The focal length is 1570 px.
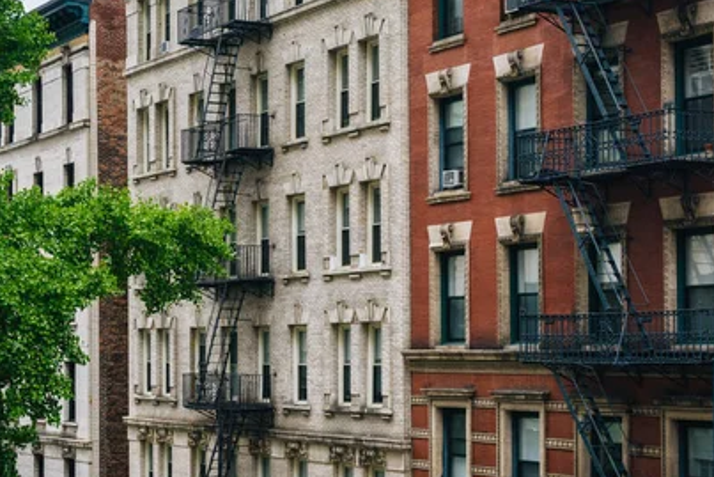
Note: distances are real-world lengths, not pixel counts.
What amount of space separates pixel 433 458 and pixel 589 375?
6.49 metres

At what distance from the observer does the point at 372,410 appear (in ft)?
131

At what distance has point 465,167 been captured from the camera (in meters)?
36.7

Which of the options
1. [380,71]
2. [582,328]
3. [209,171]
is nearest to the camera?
[582,328]

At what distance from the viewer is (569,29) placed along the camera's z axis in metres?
31.9

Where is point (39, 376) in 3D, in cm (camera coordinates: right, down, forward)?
(-669, 292, 3309)

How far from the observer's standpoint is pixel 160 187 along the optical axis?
50962mm

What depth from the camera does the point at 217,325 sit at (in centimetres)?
4531

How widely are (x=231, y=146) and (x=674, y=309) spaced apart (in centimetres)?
1883

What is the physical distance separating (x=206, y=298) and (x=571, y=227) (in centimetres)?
1802

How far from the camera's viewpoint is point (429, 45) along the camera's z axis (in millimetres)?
37894

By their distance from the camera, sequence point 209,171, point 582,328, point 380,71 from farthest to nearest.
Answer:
point 209,171 > point 380,71 > point 582,328

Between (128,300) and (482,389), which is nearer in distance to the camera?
(482,389)

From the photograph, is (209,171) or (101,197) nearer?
(101,197)

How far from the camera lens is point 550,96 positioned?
112ft

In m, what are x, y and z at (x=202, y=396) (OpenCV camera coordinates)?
(-4.50, 4.61, 45.86)

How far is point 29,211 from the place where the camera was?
114 ft

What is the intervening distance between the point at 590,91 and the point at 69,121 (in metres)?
30.7

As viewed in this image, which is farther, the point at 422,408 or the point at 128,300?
the point at 128,300

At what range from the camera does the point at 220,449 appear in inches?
1774

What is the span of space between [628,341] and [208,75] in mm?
21505

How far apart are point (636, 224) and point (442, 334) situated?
25.3 feet

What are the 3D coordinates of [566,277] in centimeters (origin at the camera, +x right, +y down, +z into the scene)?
(445, 83, 3349)
